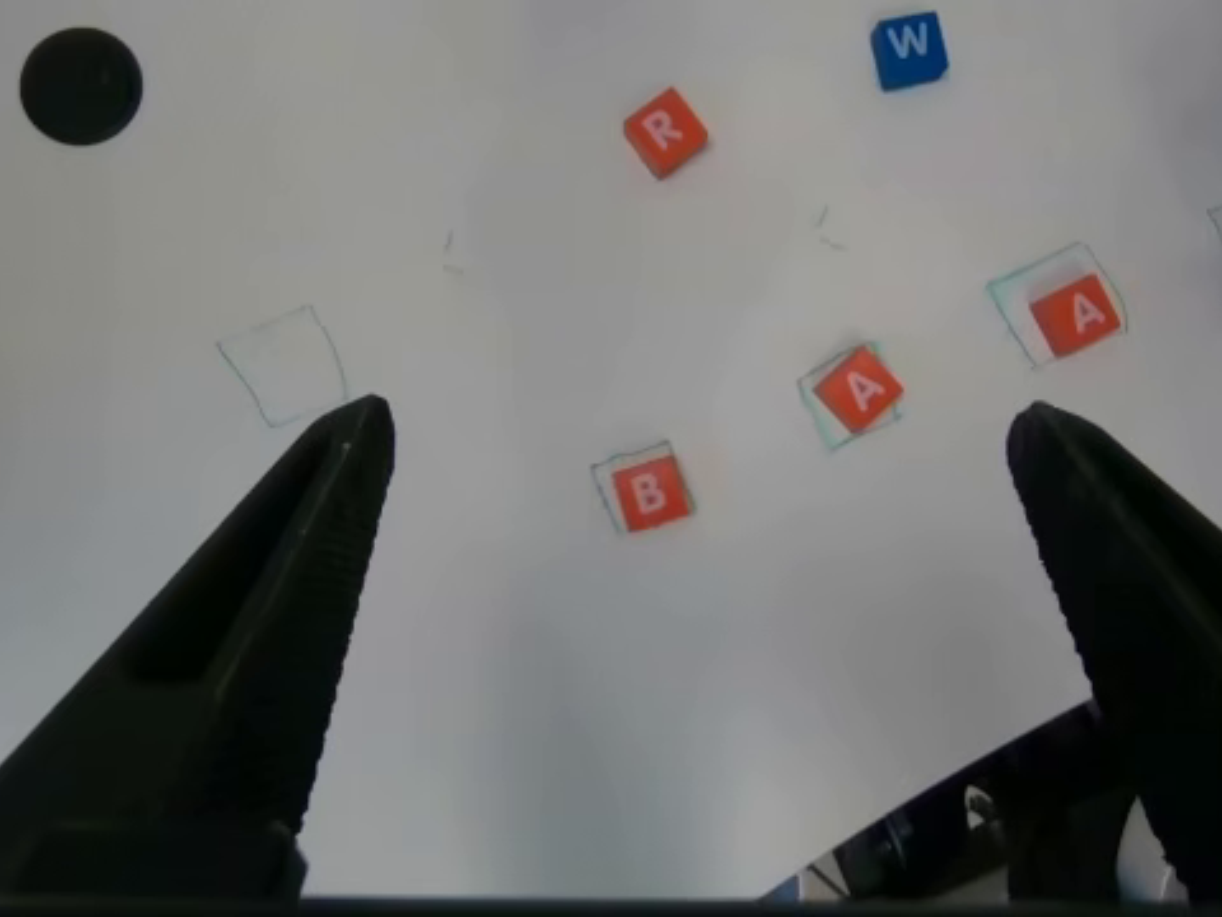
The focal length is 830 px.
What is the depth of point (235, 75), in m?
0.41
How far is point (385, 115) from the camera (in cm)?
40.6
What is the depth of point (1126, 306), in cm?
41.3
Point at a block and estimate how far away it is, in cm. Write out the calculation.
Position in the image: (665, 131)
Endpoints: (645, 105), (686, 160)
Apparent span = sqrt((686 - 645)^2 + (160 - 105)^2) = 69 px
Actual span: about 3.3 cm
Distance = focal length * actual span / apparent span = 830 * 3.3 / 69 = 39.7 cm
